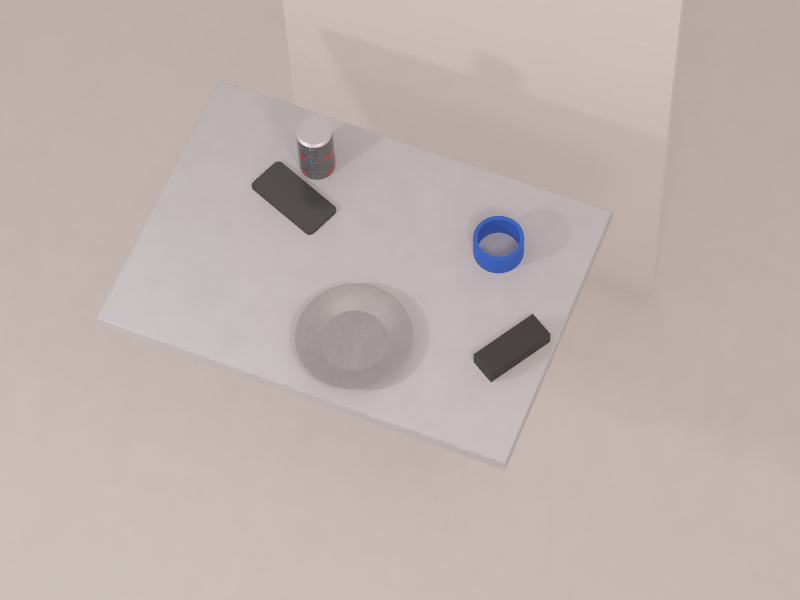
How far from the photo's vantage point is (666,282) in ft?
19.00

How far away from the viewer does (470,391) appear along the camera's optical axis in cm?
473.6

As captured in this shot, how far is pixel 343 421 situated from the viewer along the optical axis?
5660 mm

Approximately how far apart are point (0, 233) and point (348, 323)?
53.39 inches

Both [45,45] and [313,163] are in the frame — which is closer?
[313,163]

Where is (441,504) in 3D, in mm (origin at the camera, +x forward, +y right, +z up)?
(5565, 85, -420)

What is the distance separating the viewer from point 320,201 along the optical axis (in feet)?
16.13

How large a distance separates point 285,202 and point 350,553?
926 millimetres

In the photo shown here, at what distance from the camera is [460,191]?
16.161 feet

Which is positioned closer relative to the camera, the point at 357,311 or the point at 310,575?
the point at 357,311

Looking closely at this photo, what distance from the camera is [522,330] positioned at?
15.594 ft

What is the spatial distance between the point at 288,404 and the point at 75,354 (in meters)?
0.47

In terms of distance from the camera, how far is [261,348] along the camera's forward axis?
4.79 m

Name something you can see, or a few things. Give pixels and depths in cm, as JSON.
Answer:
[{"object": "can", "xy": [315, 148], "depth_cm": 484.3}, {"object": "block", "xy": [511, 348], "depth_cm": 473.7}]

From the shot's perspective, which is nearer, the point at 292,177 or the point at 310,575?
the point at 292,177

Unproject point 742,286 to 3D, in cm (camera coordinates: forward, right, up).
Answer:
(578.1, 73.1, 2.9)

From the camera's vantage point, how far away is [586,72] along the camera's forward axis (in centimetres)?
510.3

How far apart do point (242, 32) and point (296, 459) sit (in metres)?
1.07
